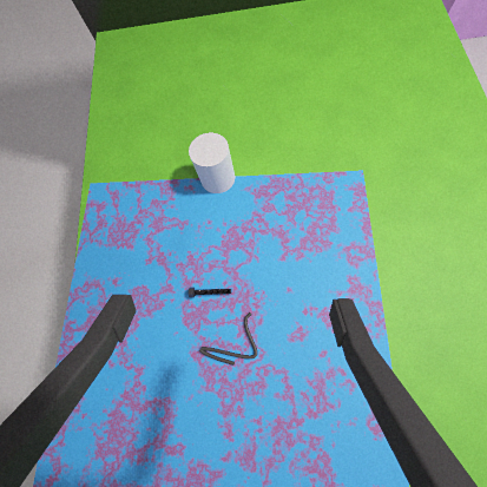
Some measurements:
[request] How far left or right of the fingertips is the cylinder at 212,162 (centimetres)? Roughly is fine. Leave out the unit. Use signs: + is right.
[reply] -4
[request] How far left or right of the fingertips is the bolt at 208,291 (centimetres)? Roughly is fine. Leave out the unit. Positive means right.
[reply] -5
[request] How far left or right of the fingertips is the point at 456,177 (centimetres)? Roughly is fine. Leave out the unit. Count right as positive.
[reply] 30
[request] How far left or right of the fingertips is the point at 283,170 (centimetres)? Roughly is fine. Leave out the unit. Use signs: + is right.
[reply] 5
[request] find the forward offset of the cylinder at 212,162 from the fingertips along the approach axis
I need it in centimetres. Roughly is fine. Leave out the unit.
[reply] 26
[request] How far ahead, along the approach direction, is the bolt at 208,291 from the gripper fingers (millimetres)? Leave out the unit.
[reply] 167
